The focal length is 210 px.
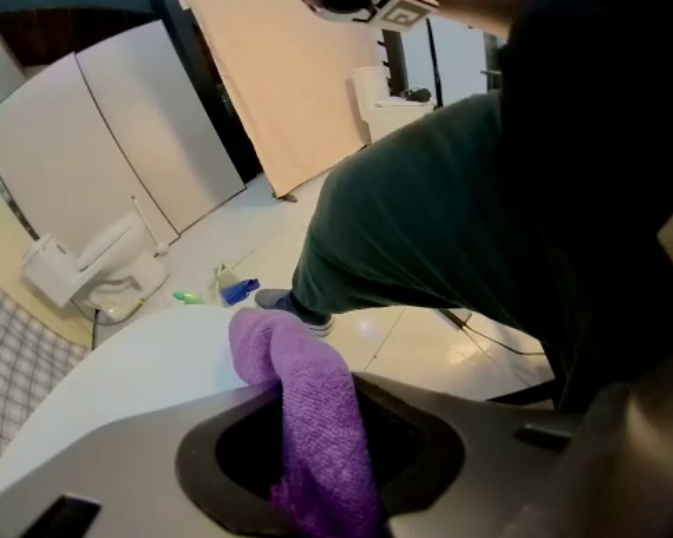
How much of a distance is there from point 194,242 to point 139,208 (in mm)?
517

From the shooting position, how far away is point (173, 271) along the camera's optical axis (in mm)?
1098

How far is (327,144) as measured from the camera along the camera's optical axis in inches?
59.05

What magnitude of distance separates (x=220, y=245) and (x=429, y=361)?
4.093 feet

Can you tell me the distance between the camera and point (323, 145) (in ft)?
4.844

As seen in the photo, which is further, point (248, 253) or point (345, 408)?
point (248, 253)

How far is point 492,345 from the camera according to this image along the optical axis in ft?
1.645

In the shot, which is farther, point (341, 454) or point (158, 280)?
point (158, 280)

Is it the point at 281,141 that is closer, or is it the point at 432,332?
the point at 432,332

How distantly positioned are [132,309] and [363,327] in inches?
51.15

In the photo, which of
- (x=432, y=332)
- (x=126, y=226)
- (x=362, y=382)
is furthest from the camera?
(x=126, y=226)

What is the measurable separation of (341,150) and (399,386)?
186.4cm

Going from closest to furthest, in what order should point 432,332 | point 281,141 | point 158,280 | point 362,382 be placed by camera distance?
point 362,382
point 432,332
point 158,280
point 281,141

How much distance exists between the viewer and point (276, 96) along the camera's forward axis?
1056 millimetres

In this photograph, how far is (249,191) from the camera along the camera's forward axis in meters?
1.727

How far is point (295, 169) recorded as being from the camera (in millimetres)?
1370

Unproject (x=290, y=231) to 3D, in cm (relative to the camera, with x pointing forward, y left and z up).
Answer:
(113.3, 25.6, 21.0)

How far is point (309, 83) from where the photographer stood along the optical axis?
1.182 m

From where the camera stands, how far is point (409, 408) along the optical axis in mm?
63

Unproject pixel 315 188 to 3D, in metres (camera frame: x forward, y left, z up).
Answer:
(1.466, 0.150, 0.588)

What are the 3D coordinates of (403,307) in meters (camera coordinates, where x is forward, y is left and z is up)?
(0.642, -0.212, -0.121)

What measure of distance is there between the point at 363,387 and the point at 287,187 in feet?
4.836
